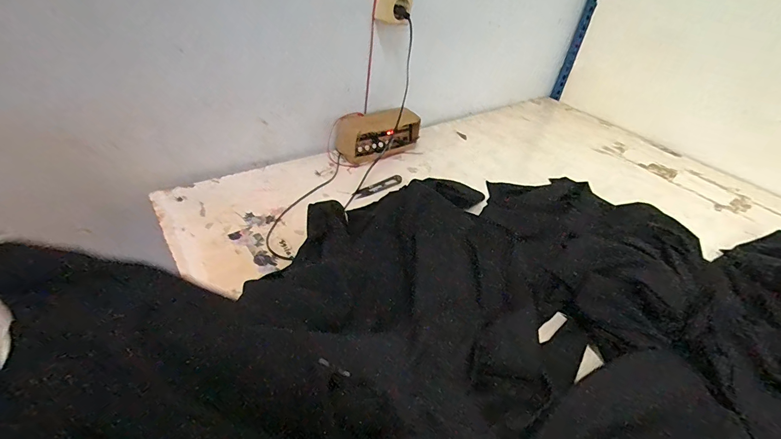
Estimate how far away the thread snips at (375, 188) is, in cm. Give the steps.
Opposite edges: (356, 195), (401, 177)
Physical size ≈ 9.7 cm
Apparent size = √((401 - 356)² + (195 - 177)²) = 48 px
Focal length ≈ 370 px
Depth = focal length · physical size / apparent size = 370 · 9.7 / 48 = 74.8 cm
